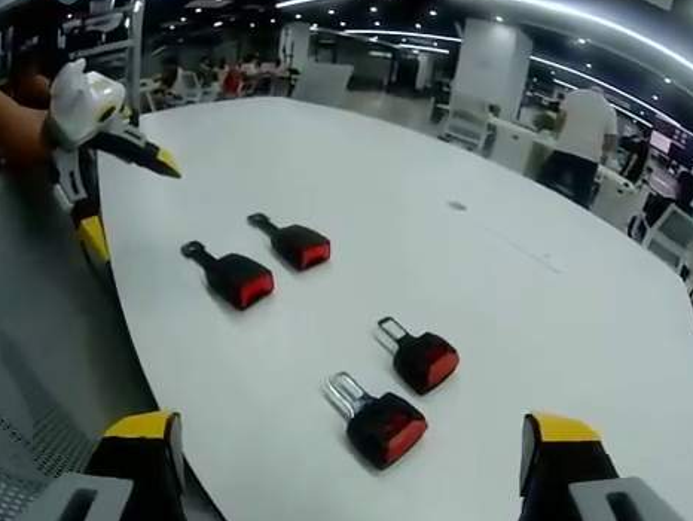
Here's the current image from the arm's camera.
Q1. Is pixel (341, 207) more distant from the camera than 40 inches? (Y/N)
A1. N

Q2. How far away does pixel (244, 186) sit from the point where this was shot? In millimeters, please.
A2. 589 millimeters

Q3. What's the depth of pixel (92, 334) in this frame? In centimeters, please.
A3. 27.1 centimeters

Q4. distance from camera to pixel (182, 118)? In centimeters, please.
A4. 120.8 centimeters

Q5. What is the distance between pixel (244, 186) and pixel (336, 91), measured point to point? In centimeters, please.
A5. 133.1 centimeters

